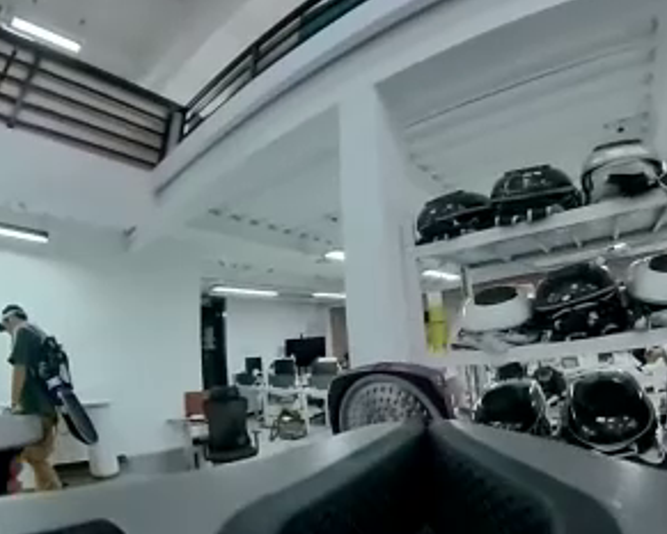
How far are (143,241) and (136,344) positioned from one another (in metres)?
1.258

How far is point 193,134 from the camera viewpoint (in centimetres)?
263.7

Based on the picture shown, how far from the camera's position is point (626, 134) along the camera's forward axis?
200.2 cm

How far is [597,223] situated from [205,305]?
6583mm

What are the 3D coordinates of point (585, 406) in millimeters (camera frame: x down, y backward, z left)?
(511, -954, -851)

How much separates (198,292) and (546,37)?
491.6cm

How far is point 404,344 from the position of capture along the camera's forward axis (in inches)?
51.26

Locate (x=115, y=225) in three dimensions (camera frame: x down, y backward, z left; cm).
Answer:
(-42.9, -371.9, 240.9)

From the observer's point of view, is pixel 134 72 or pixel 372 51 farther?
pixel 134 72

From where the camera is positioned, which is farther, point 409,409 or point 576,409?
point 576,409

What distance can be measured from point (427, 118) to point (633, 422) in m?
2.070

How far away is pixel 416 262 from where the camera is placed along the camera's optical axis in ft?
4.423

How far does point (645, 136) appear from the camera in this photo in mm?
1920

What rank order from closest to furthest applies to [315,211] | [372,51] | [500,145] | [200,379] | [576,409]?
1. [576,409]
2. [372,51]
3. [500,145]
4. [315,211]
5. [200,379]

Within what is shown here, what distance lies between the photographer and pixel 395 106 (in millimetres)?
1620

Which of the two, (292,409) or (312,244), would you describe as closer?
(312,244)

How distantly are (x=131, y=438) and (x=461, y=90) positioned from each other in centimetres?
492.3

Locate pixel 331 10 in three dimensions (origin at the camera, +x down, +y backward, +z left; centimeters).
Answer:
(-185.1, -221.2, 10.8)

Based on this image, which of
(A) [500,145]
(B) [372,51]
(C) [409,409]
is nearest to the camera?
(C) [409,409]

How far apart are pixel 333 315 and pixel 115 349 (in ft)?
14.641

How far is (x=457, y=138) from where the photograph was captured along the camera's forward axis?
7.792 ft

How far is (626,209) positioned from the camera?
81.6 centimetres

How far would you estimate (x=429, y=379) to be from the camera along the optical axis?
1.819 feet
